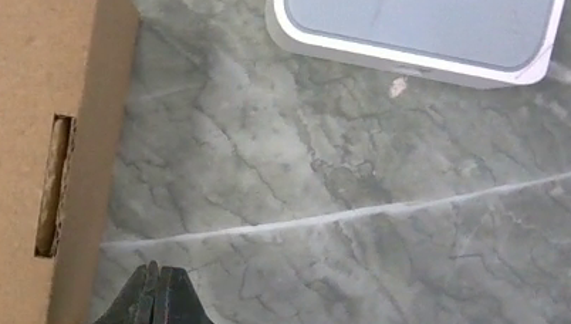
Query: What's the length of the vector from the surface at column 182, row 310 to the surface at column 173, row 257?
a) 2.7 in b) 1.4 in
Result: a)
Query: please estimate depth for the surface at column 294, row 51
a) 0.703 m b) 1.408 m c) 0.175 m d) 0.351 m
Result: c)
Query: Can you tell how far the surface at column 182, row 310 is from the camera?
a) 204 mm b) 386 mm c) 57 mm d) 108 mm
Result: d)
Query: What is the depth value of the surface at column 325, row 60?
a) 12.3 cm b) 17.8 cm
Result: b)
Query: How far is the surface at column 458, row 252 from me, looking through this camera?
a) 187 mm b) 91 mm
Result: a)
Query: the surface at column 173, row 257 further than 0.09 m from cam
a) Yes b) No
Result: a)
